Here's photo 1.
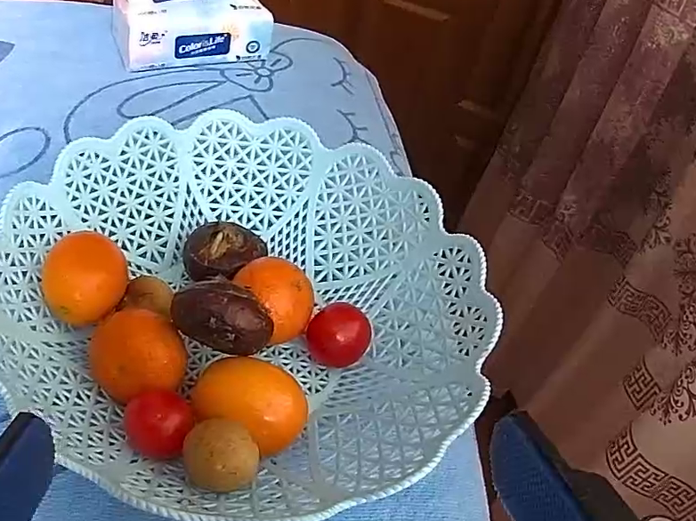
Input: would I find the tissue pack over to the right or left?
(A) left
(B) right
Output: A
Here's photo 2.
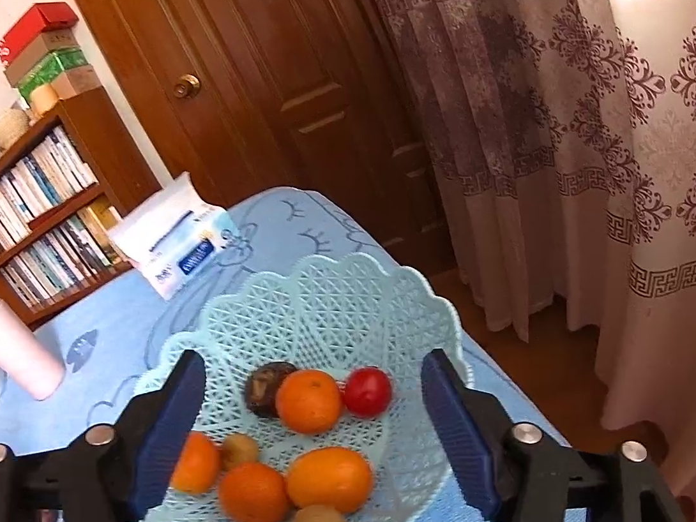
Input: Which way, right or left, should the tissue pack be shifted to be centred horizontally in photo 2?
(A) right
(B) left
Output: A
